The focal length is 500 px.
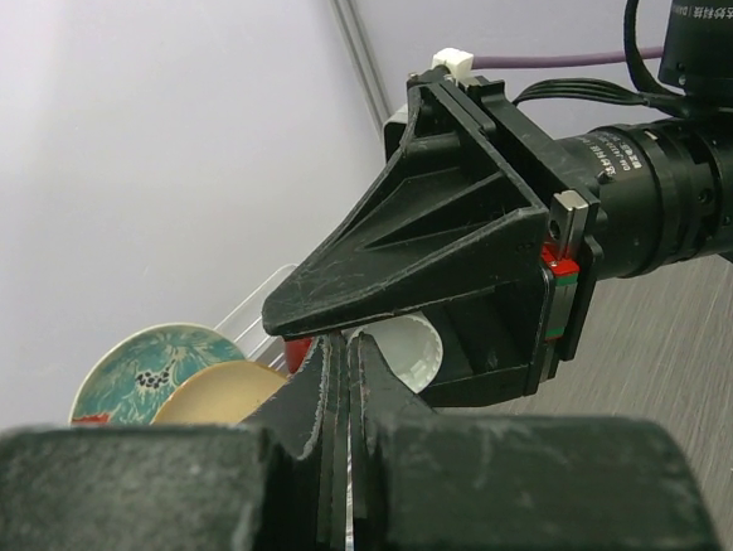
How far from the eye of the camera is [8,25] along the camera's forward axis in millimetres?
525

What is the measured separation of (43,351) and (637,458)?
697 millimetres

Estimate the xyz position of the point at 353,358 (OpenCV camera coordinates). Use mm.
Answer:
(-3, 21, 123)

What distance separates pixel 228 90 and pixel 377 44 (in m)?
0.284

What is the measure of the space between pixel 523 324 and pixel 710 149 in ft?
0.297

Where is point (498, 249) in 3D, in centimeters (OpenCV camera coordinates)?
(3.5, -0.7, 13.2)

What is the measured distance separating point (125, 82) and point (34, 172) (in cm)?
15.7

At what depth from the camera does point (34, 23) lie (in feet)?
1.775

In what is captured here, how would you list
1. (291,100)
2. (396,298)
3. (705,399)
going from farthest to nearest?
(291,100)
(705,399)
(396,298)

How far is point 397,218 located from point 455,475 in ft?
0.421

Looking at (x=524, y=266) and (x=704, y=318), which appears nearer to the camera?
(x=524, y=266)

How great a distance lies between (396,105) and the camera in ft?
2.996

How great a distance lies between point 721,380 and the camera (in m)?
0.487

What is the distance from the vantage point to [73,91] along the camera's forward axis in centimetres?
57.8

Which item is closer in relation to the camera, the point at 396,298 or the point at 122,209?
the point at 396,298

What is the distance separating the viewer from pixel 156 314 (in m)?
0.689

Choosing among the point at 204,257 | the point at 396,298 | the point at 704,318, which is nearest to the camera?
the point at 396,298

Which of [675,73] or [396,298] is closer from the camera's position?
[396,298]

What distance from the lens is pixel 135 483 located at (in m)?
0.033

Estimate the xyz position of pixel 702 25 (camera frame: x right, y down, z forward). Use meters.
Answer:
(0.109, -0.081, 0.162)

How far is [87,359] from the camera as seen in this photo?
0.628 m

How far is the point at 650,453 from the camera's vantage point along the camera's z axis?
35 mm
